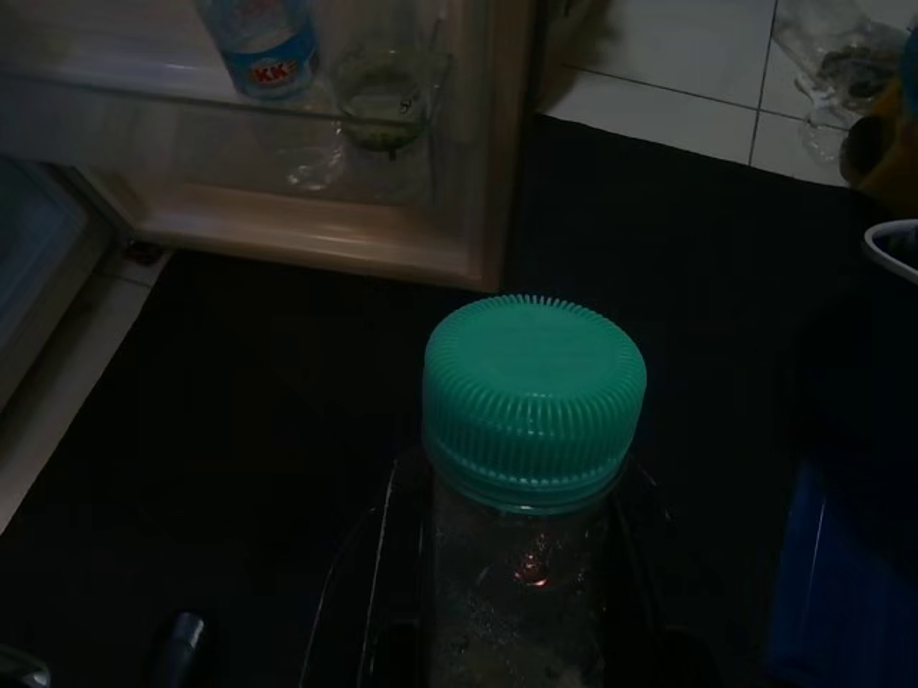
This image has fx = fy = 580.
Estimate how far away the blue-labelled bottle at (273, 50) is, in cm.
32.2
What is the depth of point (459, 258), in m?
0.717
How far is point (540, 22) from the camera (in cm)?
36.0
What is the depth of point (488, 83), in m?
0.380
